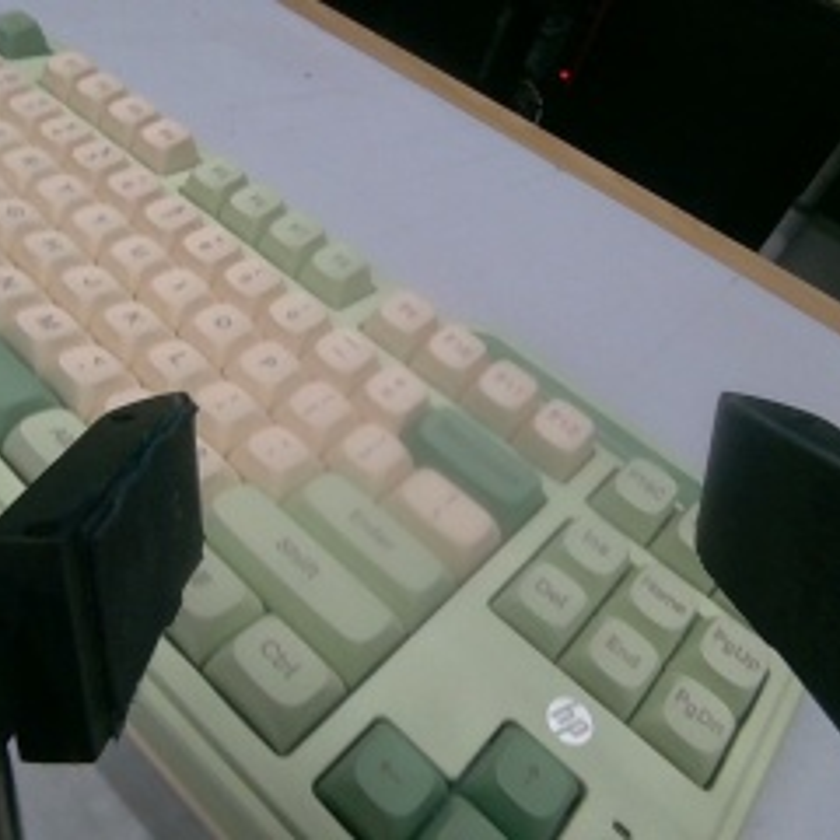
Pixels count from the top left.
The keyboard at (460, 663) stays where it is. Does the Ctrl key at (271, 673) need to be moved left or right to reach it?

Right.

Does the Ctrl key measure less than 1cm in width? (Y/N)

N.

